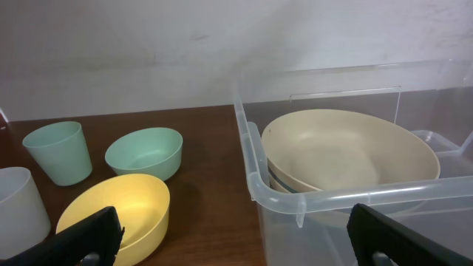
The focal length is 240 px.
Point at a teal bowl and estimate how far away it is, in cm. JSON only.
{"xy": [145, 152], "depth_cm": 42.6}
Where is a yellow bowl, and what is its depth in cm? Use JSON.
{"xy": [135, 192], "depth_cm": 31.7}
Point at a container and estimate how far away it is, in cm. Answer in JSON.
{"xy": [416, 94], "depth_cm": 40.9}
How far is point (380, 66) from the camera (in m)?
0.381
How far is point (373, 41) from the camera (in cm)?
57.3
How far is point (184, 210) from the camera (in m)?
0.320
